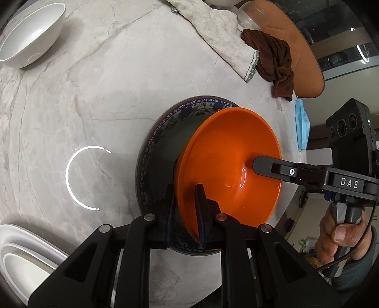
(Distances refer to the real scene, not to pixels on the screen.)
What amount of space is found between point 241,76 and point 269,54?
5.07 inches

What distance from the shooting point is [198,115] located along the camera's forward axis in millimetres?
133

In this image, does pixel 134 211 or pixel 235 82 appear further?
pixel 235 82

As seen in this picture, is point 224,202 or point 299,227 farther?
point 299,227

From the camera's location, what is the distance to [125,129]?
0.140m

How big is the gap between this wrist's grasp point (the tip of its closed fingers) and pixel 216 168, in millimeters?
38

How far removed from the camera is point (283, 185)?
26.8 centimetres

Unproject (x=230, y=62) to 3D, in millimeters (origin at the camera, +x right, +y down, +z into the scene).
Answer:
(78, -155, 206)

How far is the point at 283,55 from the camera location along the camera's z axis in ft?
0.735

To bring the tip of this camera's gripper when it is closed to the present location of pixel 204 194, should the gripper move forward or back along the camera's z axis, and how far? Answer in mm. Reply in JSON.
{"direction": "back", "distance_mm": 28}

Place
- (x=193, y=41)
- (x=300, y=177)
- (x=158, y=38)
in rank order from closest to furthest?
1. (x=300, y=177)
2. (x=158, y=38)
3. (x=193, y=41)

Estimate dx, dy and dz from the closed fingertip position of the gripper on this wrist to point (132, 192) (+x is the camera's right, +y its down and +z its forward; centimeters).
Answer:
(-5.3, 0.5, 0.8)

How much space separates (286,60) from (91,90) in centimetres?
38.6

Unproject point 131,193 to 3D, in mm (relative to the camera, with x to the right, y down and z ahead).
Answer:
(-54, 41, 138)

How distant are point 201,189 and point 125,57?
0.172m

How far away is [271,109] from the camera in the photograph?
258mm

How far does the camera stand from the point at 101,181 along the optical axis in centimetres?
12.6

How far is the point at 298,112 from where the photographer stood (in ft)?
1.024

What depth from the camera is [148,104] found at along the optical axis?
15.3 cm

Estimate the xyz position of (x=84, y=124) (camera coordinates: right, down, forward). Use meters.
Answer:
(-0.102, -0.030, 0.122)

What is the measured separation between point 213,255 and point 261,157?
15.7 cm

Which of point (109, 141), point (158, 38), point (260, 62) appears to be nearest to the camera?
point (109, 141)

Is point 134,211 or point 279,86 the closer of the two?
point 134,211

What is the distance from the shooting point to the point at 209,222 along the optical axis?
7.4cm

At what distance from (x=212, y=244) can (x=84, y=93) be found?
17.7 cm

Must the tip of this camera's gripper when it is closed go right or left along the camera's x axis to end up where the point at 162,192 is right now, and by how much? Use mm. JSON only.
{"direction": "left", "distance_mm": 20}

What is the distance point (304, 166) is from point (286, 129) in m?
0.232
